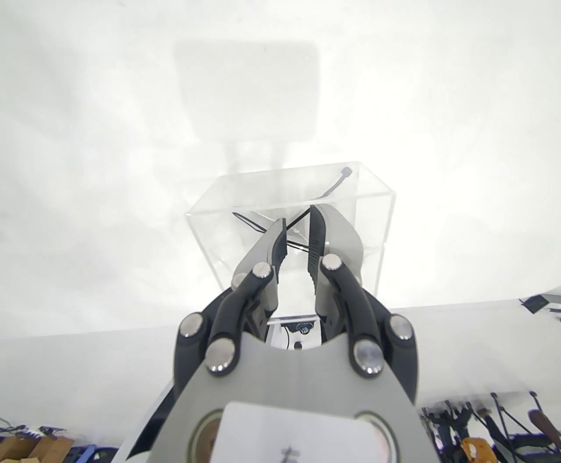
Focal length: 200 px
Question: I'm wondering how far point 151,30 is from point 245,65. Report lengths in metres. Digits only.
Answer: 0.041

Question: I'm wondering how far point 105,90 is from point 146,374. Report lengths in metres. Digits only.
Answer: 2.460

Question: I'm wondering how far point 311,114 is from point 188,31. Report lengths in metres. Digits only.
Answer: 0.064

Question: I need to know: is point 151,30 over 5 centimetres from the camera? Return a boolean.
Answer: True

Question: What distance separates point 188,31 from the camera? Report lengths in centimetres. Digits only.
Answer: 8.5

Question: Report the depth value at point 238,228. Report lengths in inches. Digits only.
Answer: 5.6

